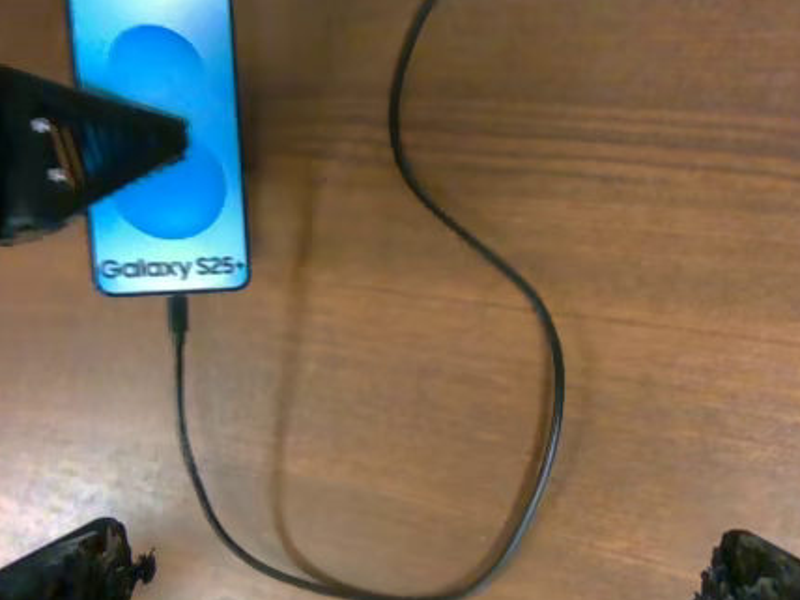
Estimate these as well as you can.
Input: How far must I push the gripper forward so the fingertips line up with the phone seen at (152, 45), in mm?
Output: The phone seen at (152, 45) is 245 millimeters ahead.
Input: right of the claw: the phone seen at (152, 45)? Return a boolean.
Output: False
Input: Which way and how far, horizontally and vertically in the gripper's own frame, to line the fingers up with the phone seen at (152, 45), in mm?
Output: It's 132 millimeters left and 76 millimeters up.
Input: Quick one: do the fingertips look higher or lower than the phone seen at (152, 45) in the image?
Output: The fingertips are lower in the image.
